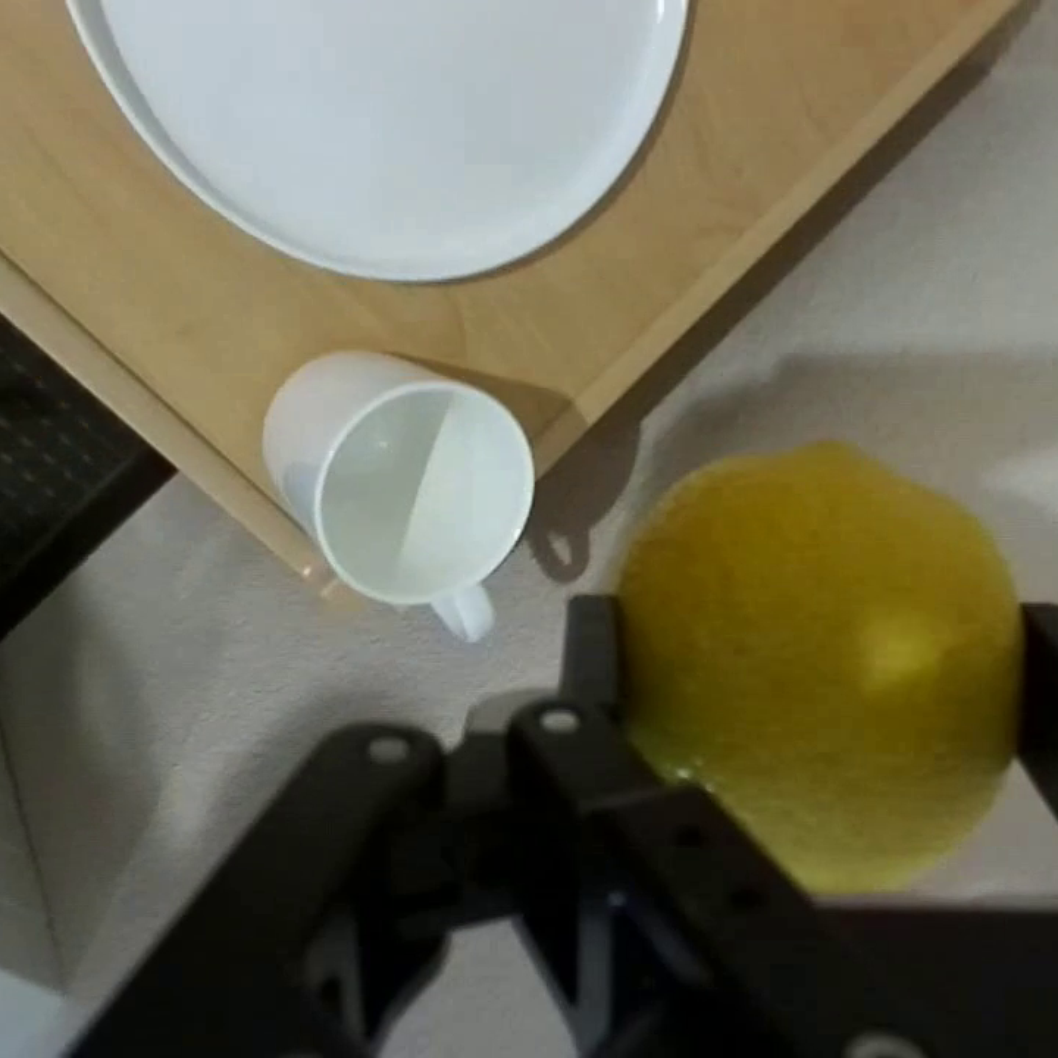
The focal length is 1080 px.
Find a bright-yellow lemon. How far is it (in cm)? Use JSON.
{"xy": [820, 663], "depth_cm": 14.2}
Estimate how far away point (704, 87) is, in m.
0.530
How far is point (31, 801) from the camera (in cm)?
82.2
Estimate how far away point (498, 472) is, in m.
0.440
